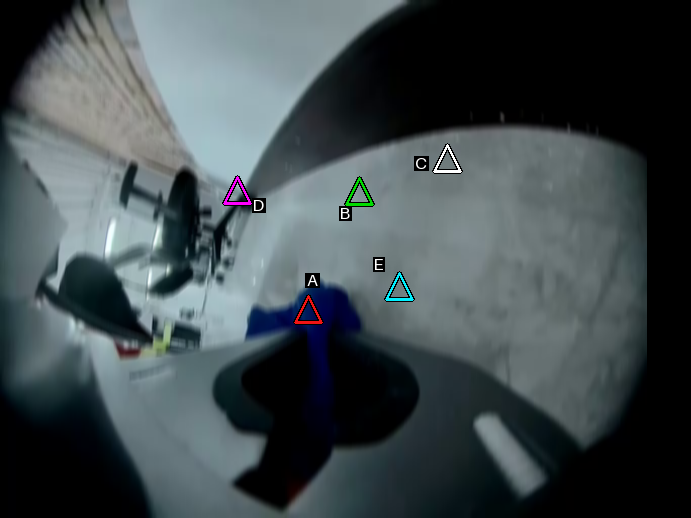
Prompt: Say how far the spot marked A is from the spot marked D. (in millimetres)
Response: roughly 919 mm

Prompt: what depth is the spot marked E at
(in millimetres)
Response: roughly 94 mm

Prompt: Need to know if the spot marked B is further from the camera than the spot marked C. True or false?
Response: true

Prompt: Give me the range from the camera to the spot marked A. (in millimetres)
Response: roughly 89 mm

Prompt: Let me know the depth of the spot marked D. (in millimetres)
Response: roughly 767 mm

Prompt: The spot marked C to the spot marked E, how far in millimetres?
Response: roughly 101 mm

